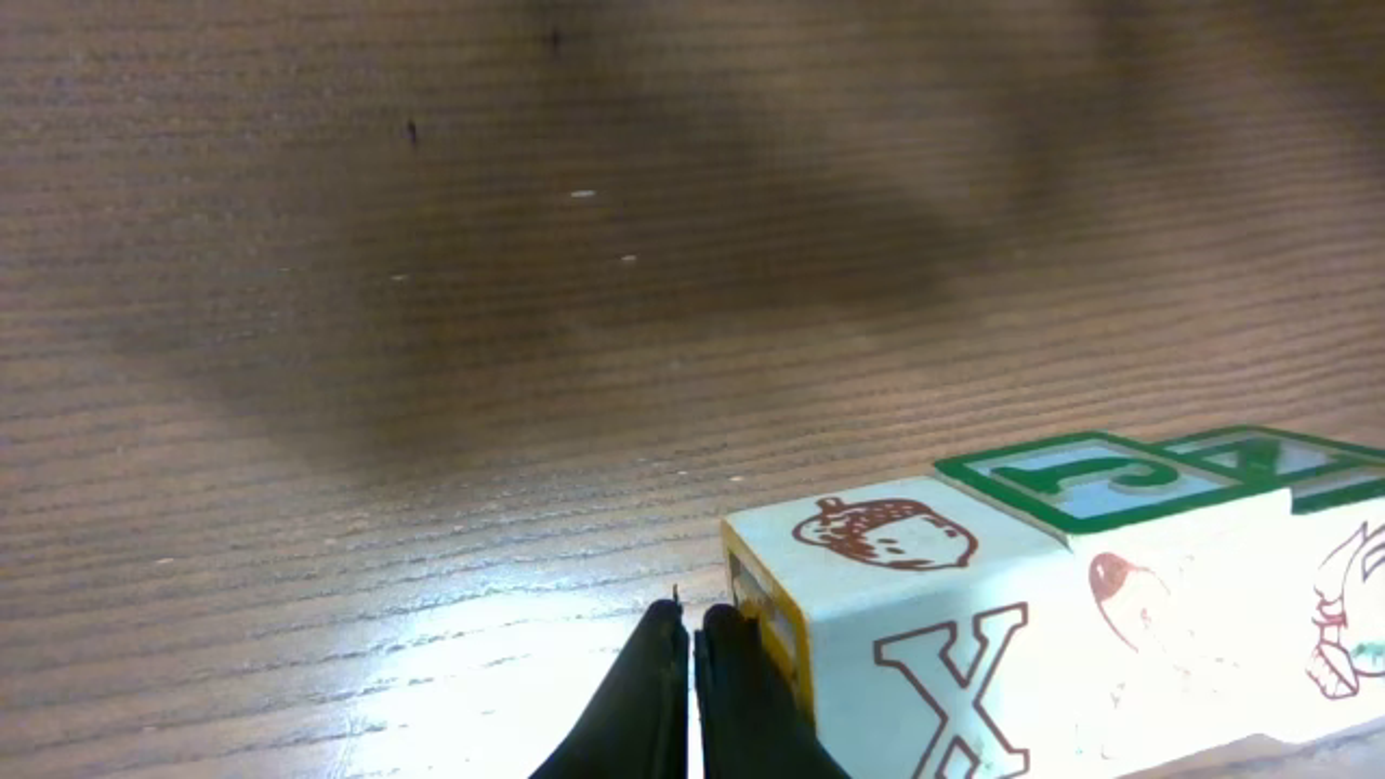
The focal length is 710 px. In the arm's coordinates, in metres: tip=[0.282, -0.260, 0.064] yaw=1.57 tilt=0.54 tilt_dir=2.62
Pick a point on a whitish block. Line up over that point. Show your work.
Whitish block: at (916, 598)
Going straight down, the gripper lands at: (605, 538)
Error right in the picture ≈ 0.019 m
Error up in the picture ≈ 0.010 m, ignoring height (the point only appears below the landing spot because of the viewpoint)
Picture right, in the arm's axes = (cos(yaw), sin(yaw)) = (cos(1.57), sin(1.57)) = (0.001, 1.000)
Picture up, in the arm's axes = (-sin(yaw), cos(yaw)) = (-1.000, 0.001)
Move = error right * picture right + error up * picture up = 0.019 * (0.001, 1.000) + 0.010 * (-1.000, 0.001) = (-0.010, 0.019) m
Goal = tip + move = (0.282, -0.260) + (-0.010, 0.019) = (0.272, -0.241) m
Length of the move = sqrt((-0.010)^2 + 0.019^2) = 0.021 m
Already lined up (within 0.02 m)? 0.021 >= 0.02, so no
